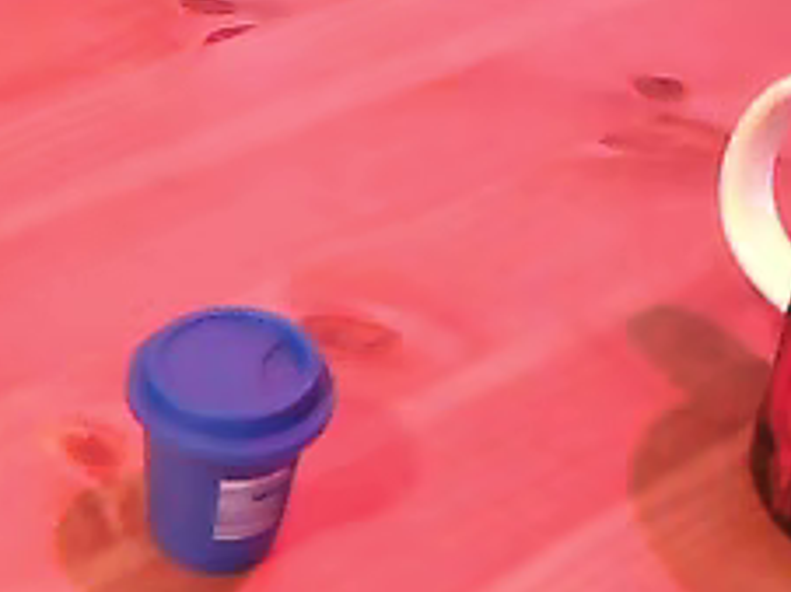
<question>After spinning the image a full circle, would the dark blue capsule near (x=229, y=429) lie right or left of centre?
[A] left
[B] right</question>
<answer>A</answer>
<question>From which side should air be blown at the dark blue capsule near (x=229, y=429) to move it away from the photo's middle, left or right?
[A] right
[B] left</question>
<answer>A</answer>
